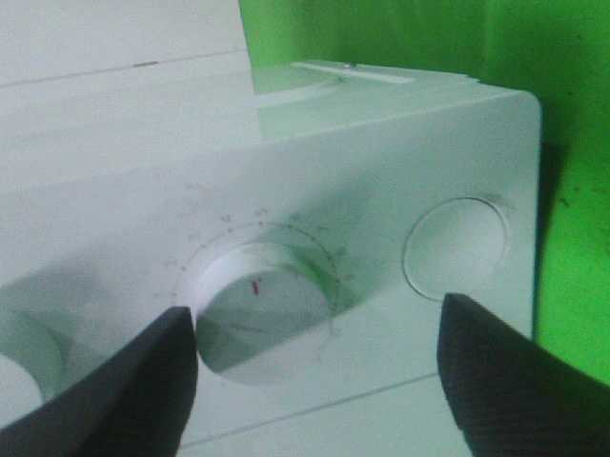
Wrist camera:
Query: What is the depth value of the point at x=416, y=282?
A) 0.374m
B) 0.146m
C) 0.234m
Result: B
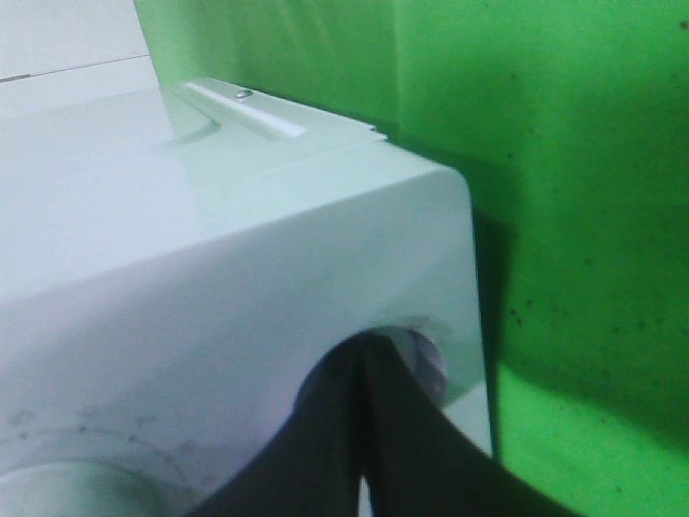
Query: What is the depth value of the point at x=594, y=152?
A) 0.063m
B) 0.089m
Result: B
